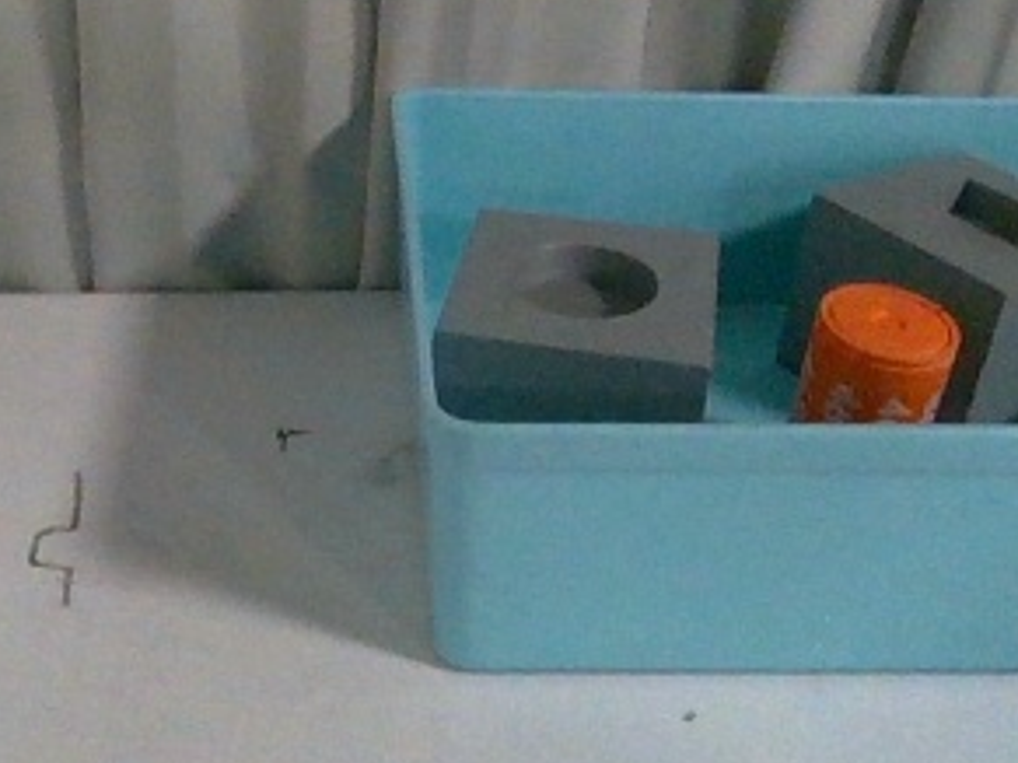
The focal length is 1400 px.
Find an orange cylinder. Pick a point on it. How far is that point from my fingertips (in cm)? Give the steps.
Where the fingertips would meet: pixel (443, 598), depth ≈ 10.2 cm
Orange cylinder: pixel (886, 344), depth ≈ 44.6 cm
Forward = object depth − fingertip depth = 44.6 − 10.2 = 34.4 cm
Right of the fingertips ≈ 17.3 cm
Down from the fingertips ≈ -0.8 cm
Straight-line distance = √(forward² + right² + down²) = √(34.4² + 17.3² + (-0.8)²) = 38.5 cm
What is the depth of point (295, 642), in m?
0.454
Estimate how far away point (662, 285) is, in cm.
47.5
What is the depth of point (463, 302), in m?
0.471
